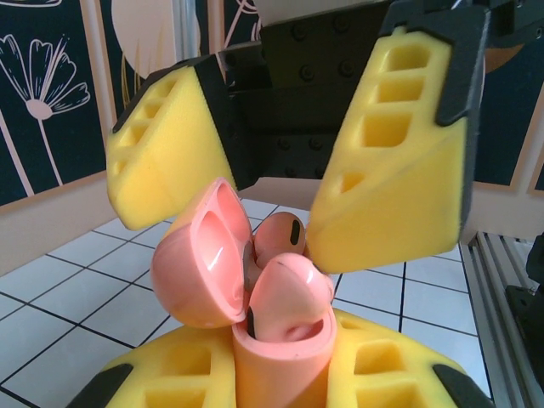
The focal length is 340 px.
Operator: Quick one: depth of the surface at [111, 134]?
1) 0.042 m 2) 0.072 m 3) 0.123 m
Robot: 3
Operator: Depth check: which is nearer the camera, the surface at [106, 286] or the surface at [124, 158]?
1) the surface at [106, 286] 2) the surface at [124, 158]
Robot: 2
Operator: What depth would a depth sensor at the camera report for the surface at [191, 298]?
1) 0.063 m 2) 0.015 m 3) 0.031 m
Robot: 1
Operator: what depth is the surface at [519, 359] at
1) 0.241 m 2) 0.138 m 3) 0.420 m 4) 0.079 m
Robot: 3
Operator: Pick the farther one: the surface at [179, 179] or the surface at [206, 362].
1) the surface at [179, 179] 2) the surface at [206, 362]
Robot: 1
